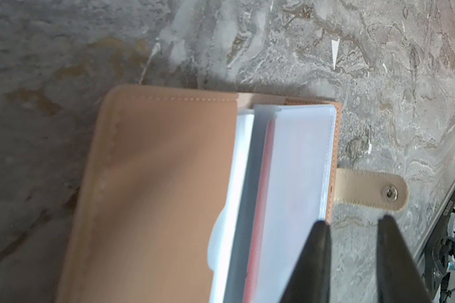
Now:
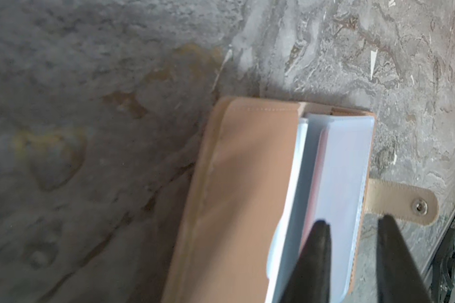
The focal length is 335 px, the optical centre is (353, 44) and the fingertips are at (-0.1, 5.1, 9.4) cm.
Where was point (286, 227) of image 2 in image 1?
[234, 219]
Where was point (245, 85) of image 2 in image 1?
[180, 78]
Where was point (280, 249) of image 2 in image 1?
[228, 241]
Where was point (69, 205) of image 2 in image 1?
out of view
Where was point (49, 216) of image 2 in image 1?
out of view
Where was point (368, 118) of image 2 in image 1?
[326, 107]
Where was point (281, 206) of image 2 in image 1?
[222, 197]
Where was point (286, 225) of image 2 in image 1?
[234, 217]
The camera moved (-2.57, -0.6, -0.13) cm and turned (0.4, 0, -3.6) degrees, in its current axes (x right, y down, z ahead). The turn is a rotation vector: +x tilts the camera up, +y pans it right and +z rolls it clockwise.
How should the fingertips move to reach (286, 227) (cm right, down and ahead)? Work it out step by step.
In image 1: (234, 219)
Lens distortion: small
Without the rotation = (234, 219) rotated by (-0.4, 0, 3.6) degrees = (223, 214)
Disparity in x = 223 - 286 = -63 px
Pixels from centre = 223 - 353 = -130 px
Depth = (focal length * move right - pixels from centre * move ahead) / disparity = (335 * (-2.57) - (-130) * (-0.13)) / (-63) = (-860.95 - 16.9) / (-63) = -877.85 / (-63) = 13.9 cm
Right of the camera ≈ -2.8 cm
Down from the camera ≈ 7.1 cm
Offset = (right, down, depth) - fingertips = (-2.8, 7.1, 13.9) - (-0.1, 5.1, 9.4) = (-2.7, 2.0, 4.5) cm
Between the fingers? no
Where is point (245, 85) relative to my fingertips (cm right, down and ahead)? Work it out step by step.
In image 1: (180, 78)
Lens distortion: small
Without the rotation = (180, 78) rotated by (-0.4, 0, 3.6) degrees = (178, 69)
Disparity in x = 178 - 245 = -67 px
Pixels from centre = 178 - 353 = -175 px
Depth = (focal length * move right - pixels from centre * move ahead) / disparity = (335 * (-2.57) - (-175) * (-0.13)) / (-67) = (-860.95 - 22.75) / (-67) = -883.7 / (-67) = 13.2 cm
Right of the camera = (x - centre x) * depth / focal length = (245 - 353) * 13.2 / 335 = -4.3 cm
Down from the camera = (y - centre y) * depth / focal length = (85 - 44) * 13.2 / 335 = 1.6 cm
Offset = (right, down, depth) - fingertips = (-4.3, 1.6, 13.2) - (-0.1, 5.1, 9.4) = (-4.2, -3.5, 3.8) cm
Between the fingers? no
